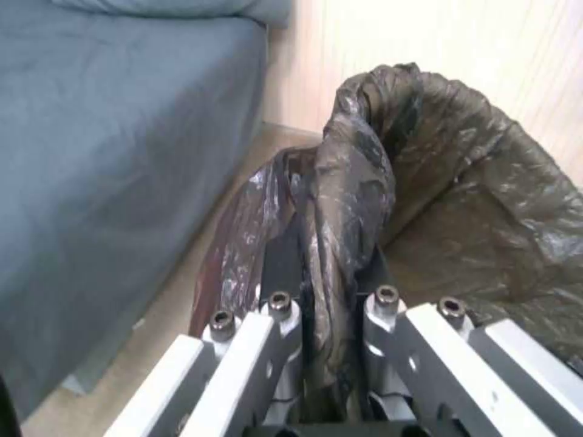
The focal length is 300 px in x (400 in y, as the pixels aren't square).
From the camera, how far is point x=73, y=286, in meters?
0.336
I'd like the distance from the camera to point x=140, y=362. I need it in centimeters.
51.3
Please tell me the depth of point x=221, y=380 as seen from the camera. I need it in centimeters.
7.3
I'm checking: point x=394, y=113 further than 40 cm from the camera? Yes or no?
no
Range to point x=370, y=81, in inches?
7.0
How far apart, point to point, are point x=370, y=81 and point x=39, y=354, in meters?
0.380
